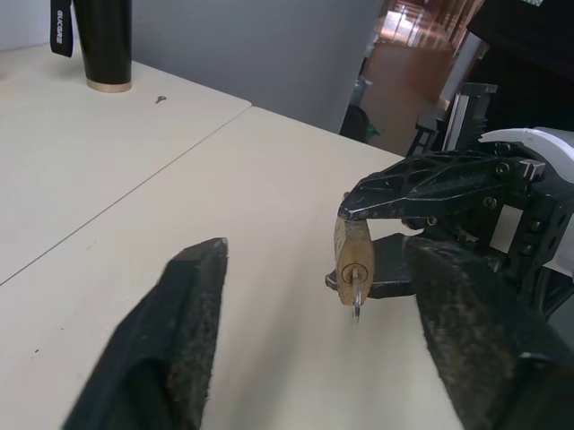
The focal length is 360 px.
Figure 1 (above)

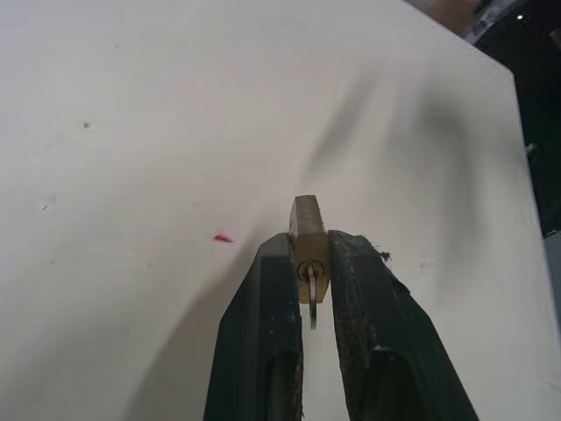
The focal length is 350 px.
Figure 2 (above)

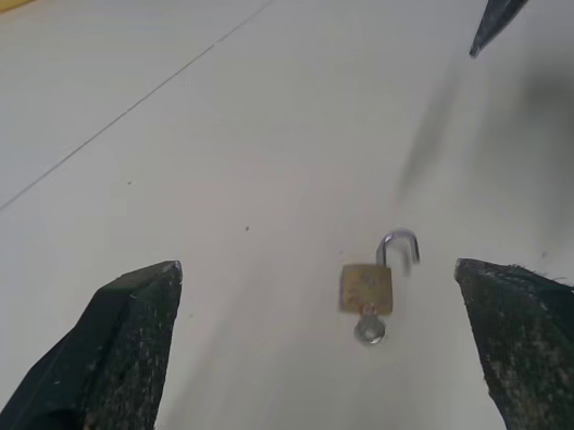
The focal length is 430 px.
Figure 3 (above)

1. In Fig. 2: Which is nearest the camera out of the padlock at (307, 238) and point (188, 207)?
padlock at (307, 238)
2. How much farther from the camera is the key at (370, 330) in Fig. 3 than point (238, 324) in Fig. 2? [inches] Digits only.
4.8
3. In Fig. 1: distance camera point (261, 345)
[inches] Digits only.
10.2
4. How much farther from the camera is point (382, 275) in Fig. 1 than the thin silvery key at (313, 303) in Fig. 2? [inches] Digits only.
1.3
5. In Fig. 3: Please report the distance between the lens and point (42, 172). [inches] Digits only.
11.3
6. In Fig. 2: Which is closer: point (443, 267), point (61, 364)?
point (61, 364)
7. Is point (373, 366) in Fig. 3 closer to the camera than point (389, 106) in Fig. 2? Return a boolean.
True
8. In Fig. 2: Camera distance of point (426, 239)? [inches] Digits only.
7.4
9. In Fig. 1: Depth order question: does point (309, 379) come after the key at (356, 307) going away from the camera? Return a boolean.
True
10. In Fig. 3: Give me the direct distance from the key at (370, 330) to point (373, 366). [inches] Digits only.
0.7
